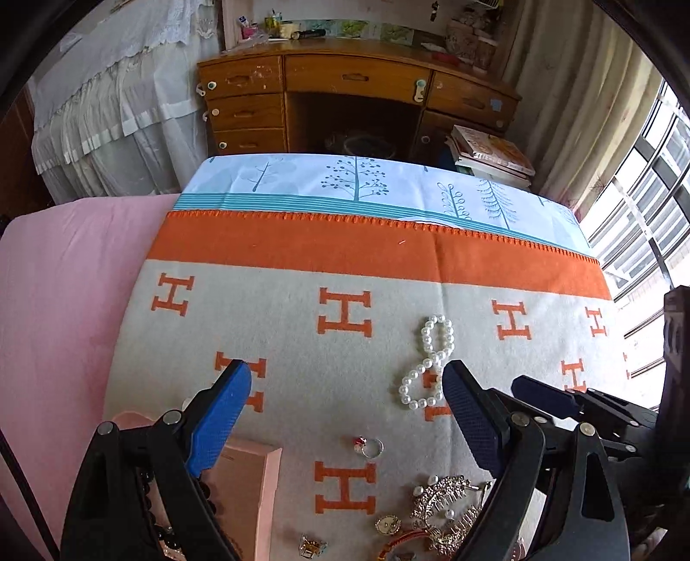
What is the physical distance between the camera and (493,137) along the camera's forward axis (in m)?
0.654

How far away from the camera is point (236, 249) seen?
0.833ft

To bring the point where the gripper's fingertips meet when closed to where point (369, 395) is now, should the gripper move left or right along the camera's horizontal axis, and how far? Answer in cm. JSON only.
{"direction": "right", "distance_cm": 2.0}

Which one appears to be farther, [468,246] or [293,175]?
[293,175]

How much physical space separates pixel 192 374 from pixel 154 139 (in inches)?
44.77

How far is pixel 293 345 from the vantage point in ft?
0.696

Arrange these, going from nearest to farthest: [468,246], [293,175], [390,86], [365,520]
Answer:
[365,520] → [468,246] → [293,175] → [390,86]

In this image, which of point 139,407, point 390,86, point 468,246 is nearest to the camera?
point 139,407

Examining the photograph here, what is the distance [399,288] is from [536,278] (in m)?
0.185

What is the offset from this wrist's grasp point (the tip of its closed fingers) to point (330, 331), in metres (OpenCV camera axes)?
(-0.010, -0.002, 0.089)

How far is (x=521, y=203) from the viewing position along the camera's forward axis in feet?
1.097

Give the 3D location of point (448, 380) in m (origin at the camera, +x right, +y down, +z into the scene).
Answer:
(0.045, 0.038, 0.104)

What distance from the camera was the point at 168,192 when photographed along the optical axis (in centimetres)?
102.2

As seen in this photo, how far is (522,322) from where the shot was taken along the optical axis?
233 millimetres

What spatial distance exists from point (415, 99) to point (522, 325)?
84.3cm

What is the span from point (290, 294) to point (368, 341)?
3.17 inches

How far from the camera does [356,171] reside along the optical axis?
1.079 ft

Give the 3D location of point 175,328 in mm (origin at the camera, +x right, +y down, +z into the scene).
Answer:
(-156, 33, 210)

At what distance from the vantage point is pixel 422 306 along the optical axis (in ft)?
0.774

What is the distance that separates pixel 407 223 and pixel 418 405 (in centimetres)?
19.0

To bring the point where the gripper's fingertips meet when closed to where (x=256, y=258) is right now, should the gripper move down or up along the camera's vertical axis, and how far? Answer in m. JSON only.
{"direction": "up", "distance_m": 0.069}

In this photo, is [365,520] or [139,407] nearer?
[365,520]

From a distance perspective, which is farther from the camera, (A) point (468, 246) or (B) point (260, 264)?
(A) point (468, 246)

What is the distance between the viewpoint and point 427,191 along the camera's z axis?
318 millimetres

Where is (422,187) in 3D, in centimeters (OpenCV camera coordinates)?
(10.5, -13.9, 32.2)

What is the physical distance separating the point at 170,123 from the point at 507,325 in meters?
1.203

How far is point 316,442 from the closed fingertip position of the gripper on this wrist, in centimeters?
9.2
